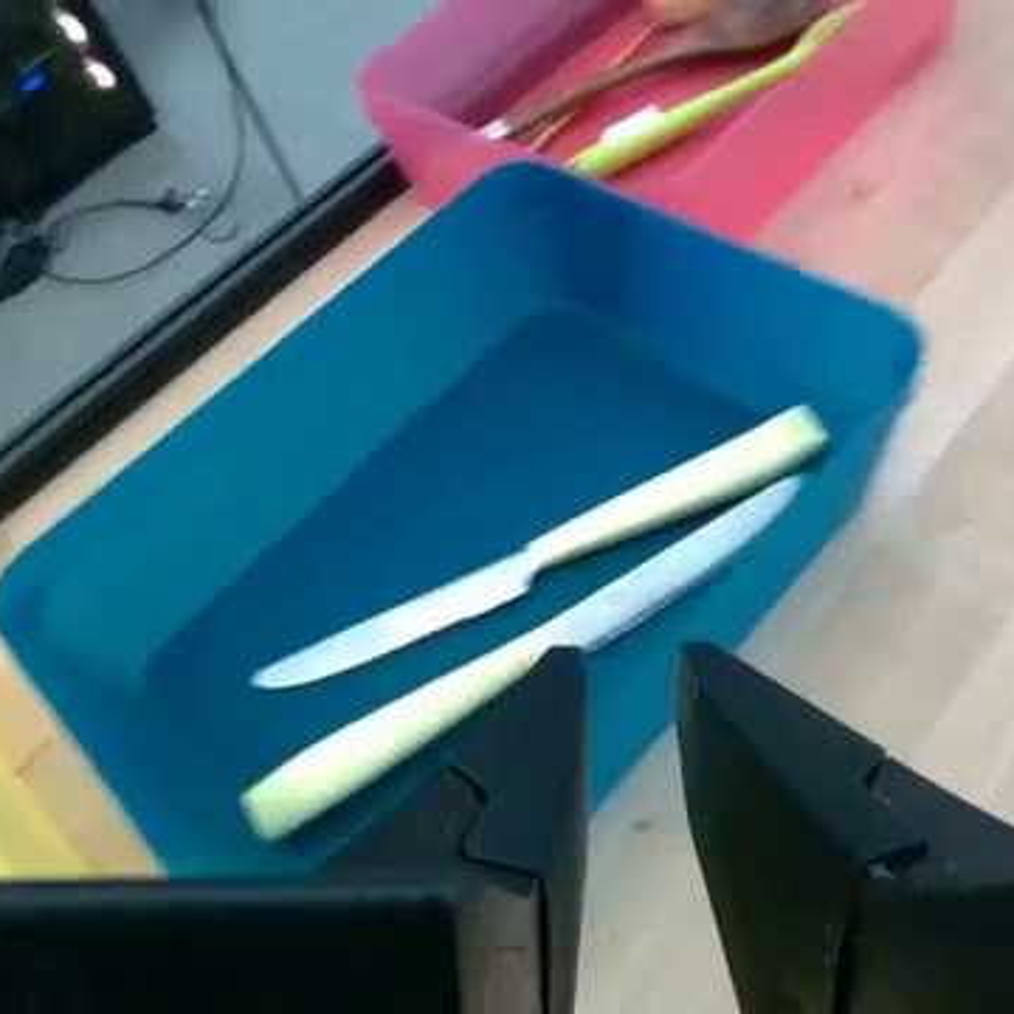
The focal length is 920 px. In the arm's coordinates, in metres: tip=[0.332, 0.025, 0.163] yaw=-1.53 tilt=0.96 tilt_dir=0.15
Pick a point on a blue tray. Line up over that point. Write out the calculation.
Blue tray: at (564, 342)
Spot straight below the gripper: (671, 943)
Error right in the image ≈ -0.026 m
Error up in the image ≈ 0.232 m
Image right, in the arm's axes = (cos(yaw), sin(yaw)) = (cos(-1.53), sin(-1.53)) = (0.041, -0.999)
Image up, in the arm's axes = (-sin(yaw), cos(yaw)) = (0.999, 0.041)
Move = error right × image right + error up × image up = -0.026 × (0.041, -0.999) + 0.232 × (0.999, 0.041) = (0.231, 0.035) m
Target = tip + move = (0.332, 0.025) + (0.231, 0.035) = (0.563, 0.060) m
Distance to move = √(0.231² + 0.035²) = 0.234 m
Lined up to begin with (within 0.02 m)? 0.234 ≥ 0.02, so no
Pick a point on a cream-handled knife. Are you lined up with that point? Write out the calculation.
Cream-handled knife: at (745, 463)
Spot straight below the gripper: (671, 943)
Error right in the image ≈ 0.038 m
Error up in the image ≈ 0.149 m
Image right, in the arm's axes = (cos(yaw), sin(yaw)) = (cos(-1.53), sin(-1.53)) = (0.041, -0.999)
Image up, in the arm's axes = (-sin(yaw), cos(yaw)) = (0.999, 0.041)
Move = error right × image right + error up × image up = 0.038 × (0.041, -0.999) + 0.149 × (0.999, 0.041) = (0.150, -0.032) m
Target = tip + move = (0.332, 0.025) + (0.150, -0.032) = (0.482, -0.007) m
Distance to move = √(0.150² + (-0.032)²) = 0.153 m
Lined up (within 0.02 m)? 0.153 ≥ 0.02, so no
